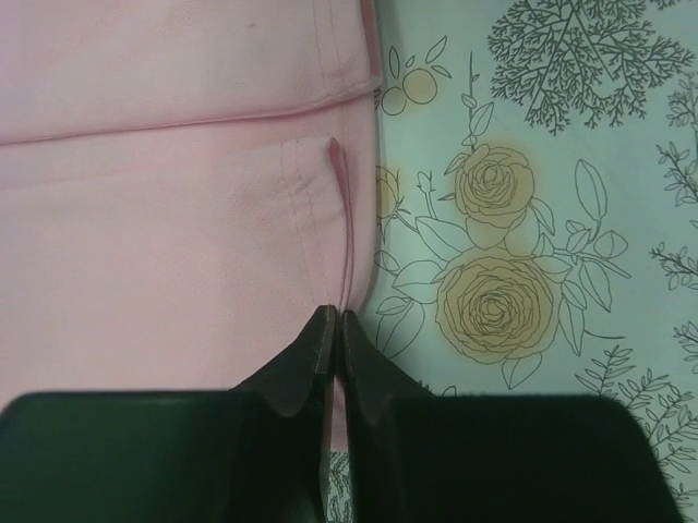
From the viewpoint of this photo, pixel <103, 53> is 16 centimeters away.
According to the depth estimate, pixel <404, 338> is 15 centimeters from the camera.
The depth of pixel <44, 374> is 18 centimeters.
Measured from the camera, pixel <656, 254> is 13 centimeters away.
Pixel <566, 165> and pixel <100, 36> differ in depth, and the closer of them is pixel <566, 165>.
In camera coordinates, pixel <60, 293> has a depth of 17 centimeters.
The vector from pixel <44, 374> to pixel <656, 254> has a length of 23 centimeters.
